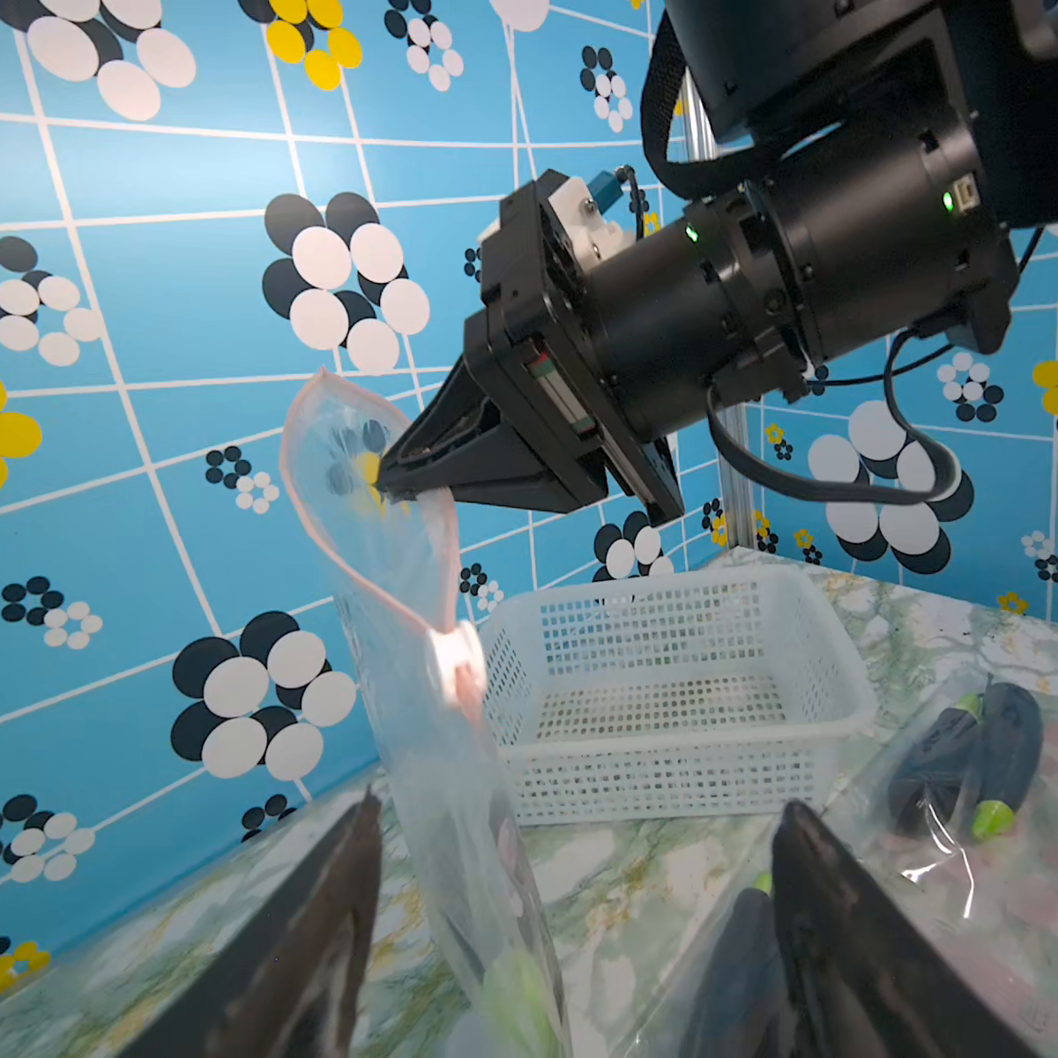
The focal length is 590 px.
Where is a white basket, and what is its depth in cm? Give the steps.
Pixel: (676, 696)
Opposite edges: (670, 576), (689, 815)
Size in the image = sqrt((689 - 670)^2 + (815 - 576)^2) = 240 px
Real size: about 24.9 cm
Depth = focal length * real size / size in the image = 590 * 24.9 / 240 = 61.2 cm
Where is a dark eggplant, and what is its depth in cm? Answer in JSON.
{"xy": [929, 777], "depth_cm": 45.9}
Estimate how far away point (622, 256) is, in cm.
17.5
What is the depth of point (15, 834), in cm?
49.1
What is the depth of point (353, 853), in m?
0.085
